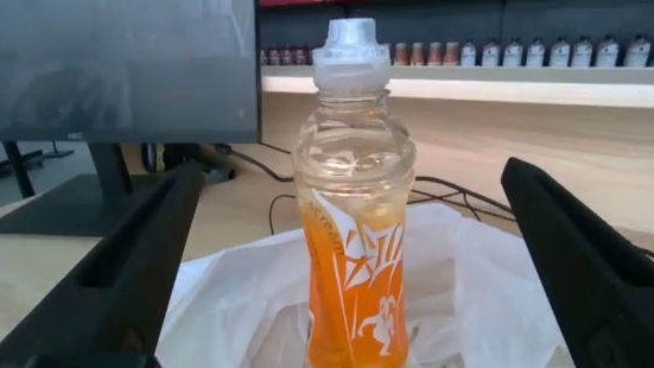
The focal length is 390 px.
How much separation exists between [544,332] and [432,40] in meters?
1.96

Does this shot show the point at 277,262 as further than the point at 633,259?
Yes

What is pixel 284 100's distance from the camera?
1.878 feet

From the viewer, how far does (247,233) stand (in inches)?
18.85

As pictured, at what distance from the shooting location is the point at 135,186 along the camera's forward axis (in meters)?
0.59

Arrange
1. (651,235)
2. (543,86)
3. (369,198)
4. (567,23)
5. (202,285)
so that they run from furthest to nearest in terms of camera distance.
1. (567,23)
2. (651,235)
3. (543,86)
4. (202,285)
5. (369,198)

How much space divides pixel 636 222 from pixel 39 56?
74.8cm

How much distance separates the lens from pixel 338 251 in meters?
0.21

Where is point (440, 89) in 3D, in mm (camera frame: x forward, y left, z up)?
(386, -114, 94)

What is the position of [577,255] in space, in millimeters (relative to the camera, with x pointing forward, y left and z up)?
(85, -56, -16)

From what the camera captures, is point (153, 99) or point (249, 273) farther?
point (153, 99)

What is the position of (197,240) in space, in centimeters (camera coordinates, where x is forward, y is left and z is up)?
(46.8, 15.6, -6.9)

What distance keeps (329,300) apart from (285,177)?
0.41m

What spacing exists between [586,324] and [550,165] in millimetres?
429

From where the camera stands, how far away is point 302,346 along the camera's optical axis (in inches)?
11.55

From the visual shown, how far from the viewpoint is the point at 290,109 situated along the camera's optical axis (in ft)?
1.89

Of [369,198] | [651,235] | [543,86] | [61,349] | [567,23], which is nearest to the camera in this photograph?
[61,349]

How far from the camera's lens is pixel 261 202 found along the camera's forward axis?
21.95 inches

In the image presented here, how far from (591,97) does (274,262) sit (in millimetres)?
298

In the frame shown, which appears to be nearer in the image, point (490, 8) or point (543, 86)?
point (543, 86)

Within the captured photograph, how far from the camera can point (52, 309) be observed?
0.07 m

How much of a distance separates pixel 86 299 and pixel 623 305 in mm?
99

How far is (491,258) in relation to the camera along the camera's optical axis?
248 mm
